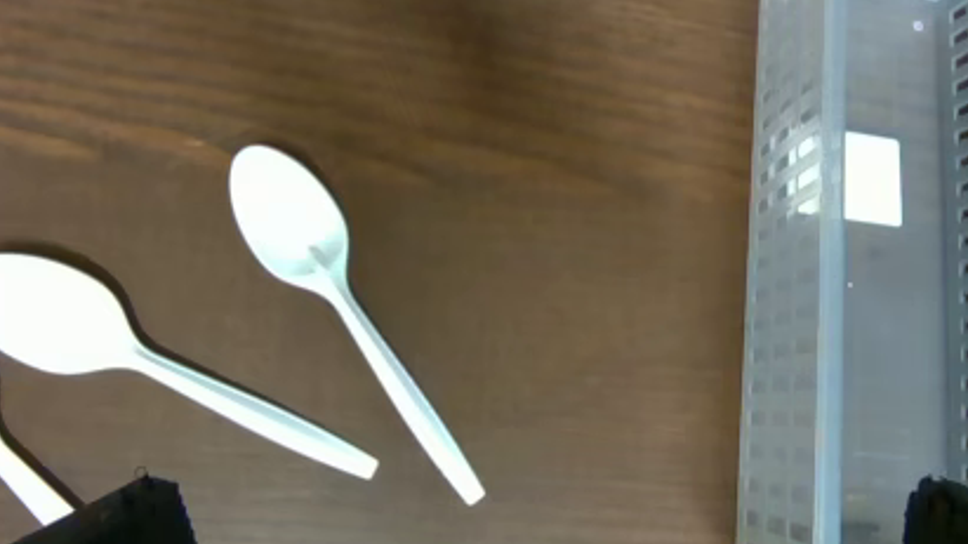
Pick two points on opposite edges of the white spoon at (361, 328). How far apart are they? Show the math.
Real size ≈ 17.3 cm
Opposite edges: (242, 150), (476, 501)
Apparent size = √((476 - 242)² + (501 - 150)²) = 422 px
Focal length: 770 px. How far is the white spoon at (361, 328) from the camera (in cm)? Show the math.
Distance from the camera = focal length · real size / apparent size = 770 · 17.3 / 422 = 31.6 cm
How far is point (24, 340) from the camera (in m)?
0.289
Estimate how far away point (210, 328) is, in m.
0.304
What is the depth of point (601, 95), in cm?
36.0
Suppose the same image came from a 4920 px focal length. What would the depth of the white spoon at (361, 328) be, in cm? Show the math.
Distance from the camera = focal length · real size / apparent size = 4920 · 17.3 / 422 = 201.7 cm
